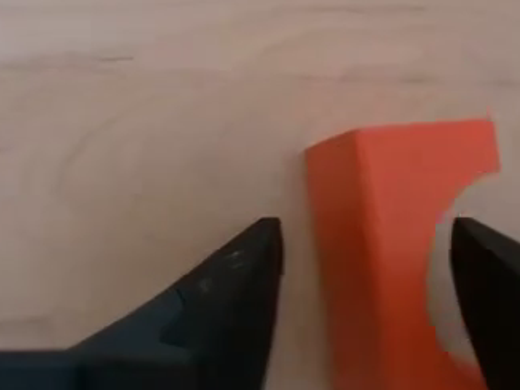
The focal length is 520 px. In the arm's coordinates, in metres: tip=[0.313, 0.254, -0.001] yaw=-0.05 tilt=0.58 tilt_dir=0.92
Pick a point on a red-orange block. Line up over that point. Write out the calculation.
Red-orange block: pixel (396, 264)
Spot straight below the gripper: (359, 248)
Offset right in the picture ≈ -0.002 m
Offset up in the picture ≈ -0.002 m
Picture right, in the arm's axes = (cos(yaw), sin(yaw)) = (cos(-0.05), sin(-0.05)) = (0.999, -0.050)
Picture up, in the arm's axes = (-sin(yaw), cos(yaw)) = (0.050, 0.999)
Move = offset right × picture right + offset up × picture up = -0.002 × (0.999, -0.050) + (-0.002) × (0.050, 0.999) = (-0.002, -0.002) m
Target = tip + move = (0.313, 0.254) + (-0.002, -0.002) = (0.311, 0.252) m
Length of the move = √((-0.002)² + (-0.002)²) = 0.003 m
Already lined up (within 0.02 m)? 0.003 < 0.02, so yes
